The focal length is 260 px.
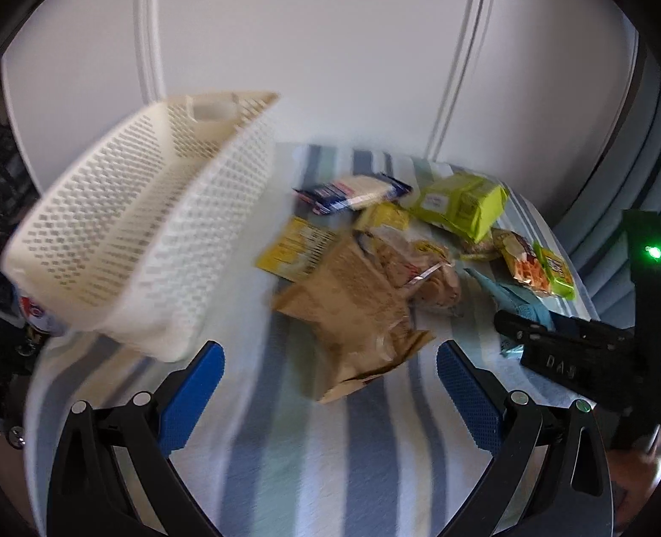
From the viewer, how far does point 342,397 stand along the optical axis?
0.532 feet

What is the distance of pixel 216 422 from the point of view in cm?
12.3

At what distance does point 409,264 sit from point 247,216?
160 millimetres

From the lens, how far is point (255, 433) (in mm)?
121

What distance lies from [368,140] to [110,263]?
14.76 inches

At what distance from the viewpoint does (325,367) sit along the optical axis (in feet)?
0.585

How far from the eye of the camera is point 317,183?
30.3cm

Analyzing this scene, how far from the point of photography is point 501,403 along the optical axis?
0.201 ft

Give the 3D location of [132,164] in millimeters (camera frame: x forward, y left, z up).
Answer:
(232, 241, 127)

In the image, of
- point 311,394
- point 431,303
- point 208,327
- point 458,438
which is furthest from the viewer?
point 431,303

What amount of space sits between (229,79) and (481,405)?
0.397 m

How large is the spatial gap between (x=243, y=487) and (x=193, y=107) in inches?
14.72

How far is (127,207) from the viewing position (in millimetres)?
243

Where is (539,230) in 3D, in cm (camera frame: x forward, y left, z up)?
(32.0, -33.7, 6.2)

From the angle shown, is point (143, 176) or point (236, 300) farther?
point (143, 176)

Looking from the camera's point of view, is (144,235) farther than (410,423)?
Yes

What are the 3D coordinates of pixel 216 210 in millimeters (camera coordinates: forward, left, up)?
(173, 82, 42)

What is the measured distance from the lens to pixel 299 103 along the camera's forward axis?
0.996ft

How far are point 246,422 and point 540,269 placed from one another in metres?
0.307

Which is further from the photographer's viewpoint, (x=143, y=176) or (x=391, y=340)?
(x=143, y=176)

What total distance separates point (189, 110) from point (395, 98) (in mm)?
274

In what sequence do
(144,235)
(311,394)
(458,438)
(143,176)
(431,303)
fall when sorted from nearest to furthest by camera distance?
(458,438)
(311,394)
(431,303)
(144,235)
(143,176)

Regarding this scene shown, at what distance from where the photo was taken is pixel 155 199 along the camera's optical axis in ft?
0.860
